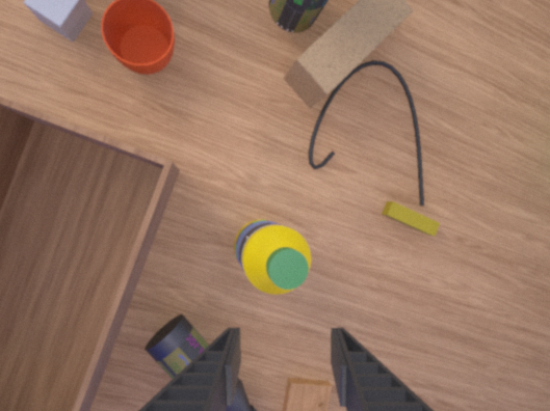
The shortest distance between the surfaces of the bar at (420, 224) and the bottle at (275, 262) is 12 cm.
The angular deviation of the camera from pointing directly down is 11°.
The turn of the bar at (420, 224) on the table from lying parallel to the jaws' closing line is 23°.
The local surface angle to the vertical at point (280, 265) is 90°.
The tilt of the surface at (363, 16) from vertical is 90°.
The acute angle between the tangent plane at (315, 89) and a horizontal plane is 89°.
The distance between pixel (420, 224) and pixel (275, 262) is 22 cm.
